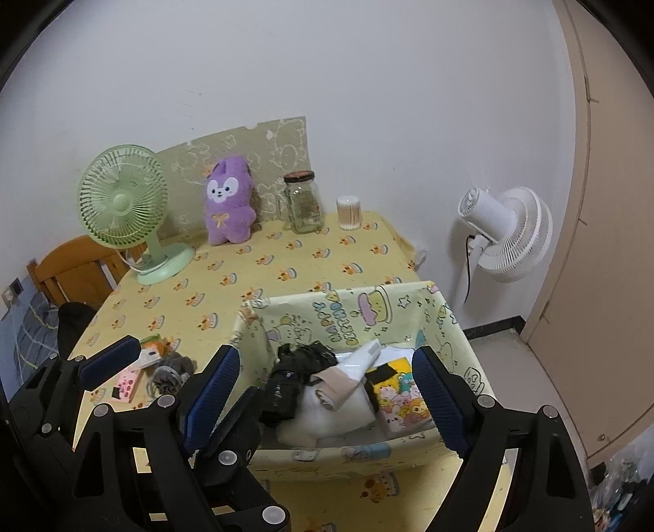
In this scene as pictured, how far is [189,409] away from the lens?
2.59 inches

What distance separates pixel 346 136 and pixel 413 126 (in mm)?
190

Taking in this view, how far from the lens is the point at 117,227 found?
356 mm

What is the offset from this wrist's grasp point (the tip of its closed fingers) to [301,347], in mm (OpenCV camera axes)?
(-25, 28, 116)

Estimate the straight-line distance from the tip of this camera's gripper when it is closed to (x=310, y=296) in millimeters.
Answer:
111

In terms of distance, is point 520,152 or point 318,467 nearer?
point 318,467

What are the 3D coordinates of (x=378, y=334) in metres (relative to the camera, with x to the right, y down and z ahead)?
(0.057, 0.056, 0.261)

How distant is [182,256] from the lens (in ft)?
1.770

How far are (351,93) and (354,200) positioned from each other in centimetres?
29.0

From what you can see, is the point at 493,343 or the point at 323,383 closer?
the point at 323,383

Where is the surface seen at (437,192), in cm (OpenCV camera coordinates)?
(33.7, -26.5, 66.6)

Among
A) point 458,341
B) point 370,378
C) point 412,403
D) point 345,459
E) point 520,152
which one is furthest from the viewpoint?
point 520,152

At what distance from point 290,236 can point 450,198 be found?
0.499 meters

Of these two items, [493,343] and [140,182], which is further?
[493,343]

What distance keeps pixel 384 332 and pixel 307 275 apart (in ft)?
0.703

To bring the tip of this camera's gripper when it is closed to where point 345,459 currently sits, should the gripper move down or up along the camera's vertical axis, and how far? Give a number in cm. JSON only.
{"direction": "down", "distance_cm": 6.4}

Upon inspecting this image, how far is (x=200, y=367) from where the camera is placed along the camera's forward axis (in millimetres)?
294

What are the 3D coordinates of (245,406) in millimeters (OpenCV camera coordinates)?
(-34, 53, 94)

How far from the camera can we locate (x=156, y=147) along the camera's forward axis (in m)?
0.512

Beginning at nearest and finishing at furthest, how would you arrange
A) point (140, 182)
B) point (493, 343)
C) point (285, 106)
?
point (140, 182), point (285, 106), point (493, 343)

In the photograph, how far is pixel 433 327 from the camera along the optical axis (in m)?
0.223

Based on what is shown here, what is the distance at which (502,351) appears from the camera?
1.022 meters

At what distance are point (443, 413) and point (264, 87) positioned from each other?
2.257 feet

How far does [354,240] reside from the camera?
532 millimetres

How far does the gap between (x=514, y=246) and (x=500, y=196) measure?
0.588 feet

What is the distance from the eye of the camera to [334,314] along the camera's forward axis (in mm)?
246

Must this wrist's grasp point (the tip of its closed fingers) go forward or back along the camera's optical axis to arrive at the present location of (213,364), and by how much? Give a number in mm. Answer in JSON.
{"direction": "back", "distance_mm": 38}
